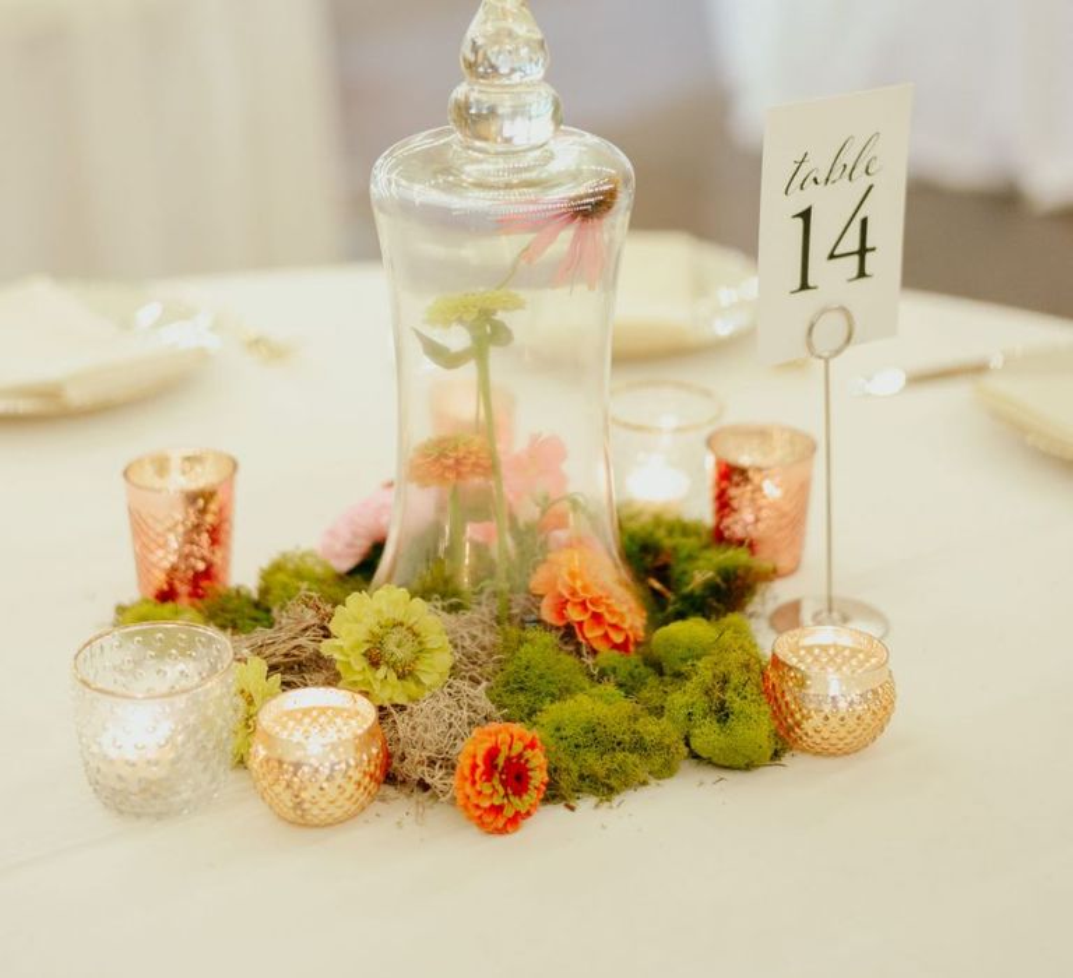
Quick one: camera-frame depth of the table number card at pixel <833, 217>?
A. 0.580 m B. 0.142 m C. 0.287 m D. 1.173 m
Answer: D
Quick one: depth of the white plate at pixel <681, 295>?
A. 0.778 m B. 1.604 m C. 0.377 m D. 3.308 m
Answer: B
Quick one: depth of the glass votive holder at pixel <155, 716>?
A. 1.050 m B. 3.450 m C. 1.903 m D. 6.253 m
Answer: A
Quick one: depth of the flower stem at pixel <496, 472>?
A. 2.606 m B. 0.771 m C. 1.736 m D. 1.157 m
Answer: D
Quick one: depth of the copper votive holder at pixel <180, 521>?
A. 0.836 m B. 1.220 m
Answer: B
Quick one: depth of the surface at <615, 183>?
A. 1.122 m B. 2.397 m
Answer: A
